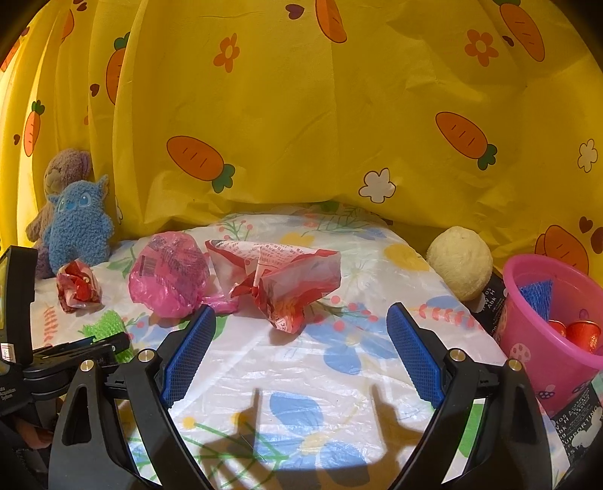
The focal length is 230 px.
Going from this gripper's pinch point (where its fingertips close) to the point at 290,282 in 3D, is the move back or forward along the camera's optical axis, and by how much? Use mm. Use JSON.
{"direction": "forward", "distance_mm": 72}

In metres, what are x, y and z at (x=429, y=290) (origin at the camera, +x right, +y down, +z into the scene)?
(0.173, 0.058, 0.272)

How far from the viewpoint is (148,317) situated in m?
0.238

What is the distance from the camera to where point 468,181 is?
39.7 centimetres

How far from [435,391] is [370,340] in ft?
0.526

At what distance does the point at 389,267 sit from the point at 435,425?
11.10 inches

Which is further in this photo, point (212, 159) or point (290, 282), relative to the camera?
point (212, 159)

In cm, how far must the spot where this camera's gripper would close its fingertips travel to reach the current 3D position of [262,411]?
10.0

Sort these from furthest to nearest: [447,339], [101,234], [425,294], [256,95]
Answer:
[101,234]
[256,95]
[425,294]
[447,339]

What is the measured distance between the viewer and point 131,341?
0.654 feet

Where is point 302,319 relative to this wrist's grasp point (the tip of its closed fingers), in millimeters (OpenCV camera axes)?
(2, 36, 97)

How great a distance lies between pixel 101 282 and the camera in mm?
287

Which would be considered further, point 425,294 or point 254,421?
point 425,294

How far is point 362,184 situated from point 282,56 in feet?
0.786

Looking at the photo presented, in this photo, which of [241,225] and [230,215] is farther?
[230,215]

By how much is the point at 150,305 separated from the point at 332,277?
0.641 ft

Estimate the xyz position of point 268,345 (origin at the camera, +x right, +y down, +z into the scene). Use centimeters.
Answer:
(-3.0, 9.6, 21.3)

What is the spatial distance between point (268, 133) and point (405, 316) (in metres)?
0.339

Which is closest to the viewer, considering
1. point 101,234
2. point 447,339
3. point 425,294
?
point 447,339

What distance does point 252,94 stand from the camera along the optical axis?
12.33 inches

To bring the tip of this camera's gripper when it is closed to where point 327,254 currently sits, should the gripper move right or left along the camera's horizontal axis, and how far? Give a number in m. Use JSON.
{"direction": "right", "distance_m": 0.022}

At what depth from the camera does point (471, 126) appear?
1.086 feet

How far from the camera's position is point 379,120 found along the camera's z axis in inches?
12.50

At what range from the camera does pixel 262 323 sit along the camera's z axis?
24.0 centimetres

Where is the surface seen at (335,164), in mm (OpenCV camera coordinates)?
(55, -128, 344)

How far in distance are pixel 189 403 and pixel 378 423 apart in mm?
154

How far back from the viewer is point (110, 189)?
1.219 feet
